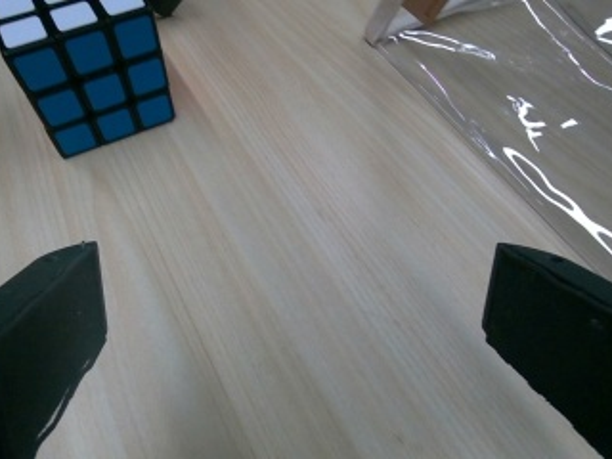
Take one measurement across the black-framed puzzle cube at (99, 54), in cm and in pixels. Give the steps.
Physical span: about 5.4 cm
Edges: (19, 81), (157, 35)
Span in the image = sqrt((157 - 19)^2 + (81 - 35)^2) = 145 px
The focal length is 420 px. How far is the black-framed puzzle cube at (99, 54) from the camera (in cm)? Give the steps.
Depth = focal length * physical span / span in the image = 420 * 5.4 / 145 = 15.6 cm
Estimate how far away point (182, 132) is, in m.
0.200
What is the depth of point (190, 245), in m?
0.169
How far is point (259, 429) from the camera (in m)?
0.134
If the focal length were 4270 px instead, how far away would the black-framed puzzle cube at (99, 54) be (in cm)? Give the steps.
Depth = focal length * physical span / span in the image = 4270 * 5.4 / 145 = 159.0 cm
